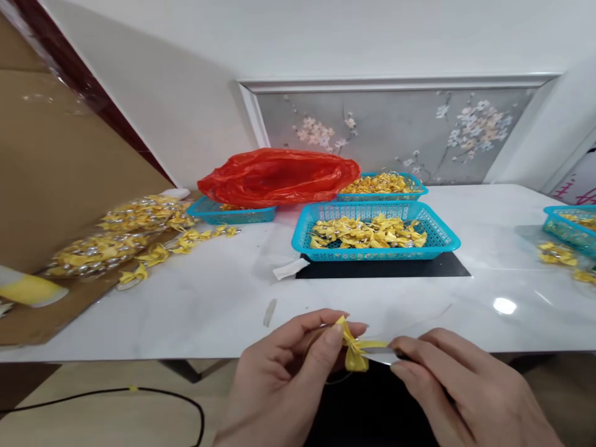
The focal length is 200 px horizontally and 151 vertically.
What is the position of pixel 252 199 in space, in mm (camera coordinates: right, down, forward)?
(-100, -72, 480)

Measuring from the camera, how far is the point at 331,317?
0.17 metres

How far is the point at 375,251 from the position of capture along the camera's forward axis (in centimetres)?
32.4

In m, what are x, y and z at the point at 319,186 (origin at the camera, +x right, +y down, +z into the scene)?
(0.051, -0.113, 0.458)

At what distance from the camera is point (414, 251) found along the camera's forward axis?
31.3cm

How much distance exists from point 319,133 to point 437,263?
1.766 ft

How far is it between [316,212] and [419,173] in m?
0.43

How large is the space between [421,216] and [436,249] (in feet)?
0.41

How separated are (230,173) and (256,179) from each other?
0.375ft

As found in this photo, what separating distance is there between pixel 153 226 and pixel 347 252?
45.7 centimetres

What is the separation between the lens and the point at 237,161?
1.616 feet

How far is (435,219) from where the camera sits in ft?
1.15

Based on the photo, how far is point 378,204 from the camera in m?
0.44

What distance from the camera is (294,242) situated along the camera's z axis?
34.4 centimetres

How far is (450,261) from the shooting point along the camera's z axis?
31.1 centimetres

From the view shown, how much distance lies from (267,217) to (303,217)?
0.13 m

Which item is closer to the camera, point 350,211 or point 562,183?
point 350,211

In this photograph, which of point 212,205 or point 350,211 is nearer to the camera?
point 350,211

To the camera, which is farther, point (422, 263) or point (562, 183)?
point (562, 183)

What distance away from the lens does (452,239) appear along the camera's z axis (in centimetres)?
29.2

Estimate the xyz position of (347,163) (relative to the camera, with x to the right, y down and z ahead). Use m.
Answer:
(0.122, -0.196, 0.475)
